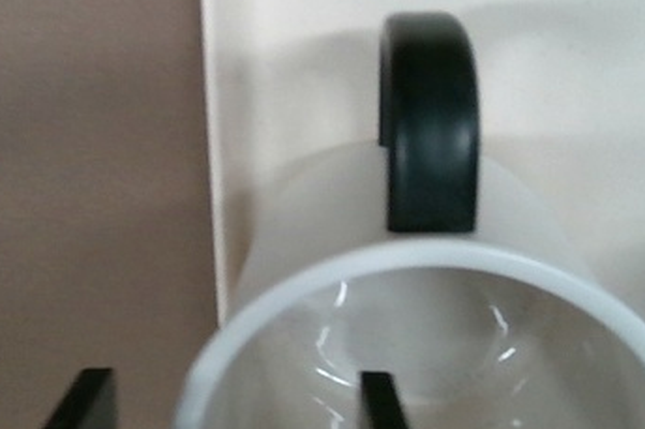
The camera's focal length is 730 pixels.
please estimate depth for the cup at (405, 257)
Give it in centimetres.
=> 12.0 centimeters
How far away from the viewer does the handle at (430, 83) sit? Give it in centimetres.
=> 12.5 centimeters
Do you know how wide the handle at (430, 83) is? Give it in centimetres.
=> 1.7 centimeters
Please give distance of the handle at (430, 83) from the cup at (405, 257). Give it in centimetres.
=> 3.0 centimeters
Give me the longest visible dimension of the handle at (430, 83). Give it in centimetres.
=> 4.1 centimeters
